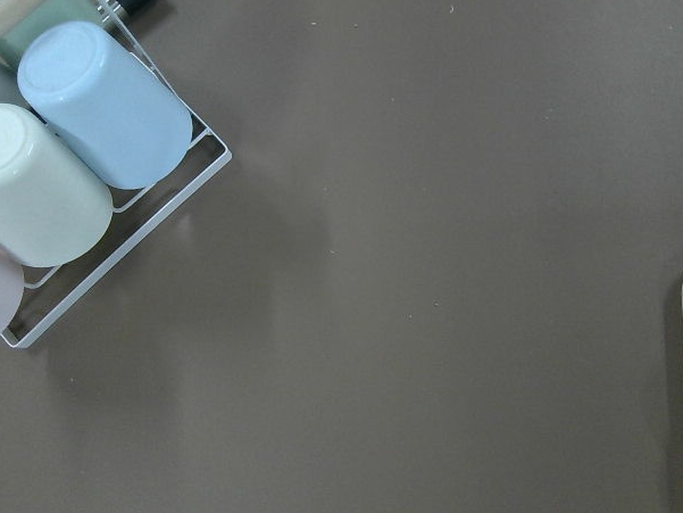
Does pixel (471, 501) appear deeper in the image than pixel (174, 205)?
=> No.
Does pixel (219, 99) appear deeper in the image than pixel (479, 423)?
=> Yes.
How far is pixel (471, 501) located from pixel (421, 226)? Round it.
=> 20 cm.
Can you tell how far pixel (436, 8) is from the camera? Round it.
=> 45 cm.
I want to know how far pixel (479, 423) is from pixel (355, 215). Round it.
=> 18 cm.
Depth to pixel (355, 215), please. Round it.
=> 42 cm.
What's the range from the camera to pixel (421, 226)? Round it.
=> 42 cm.
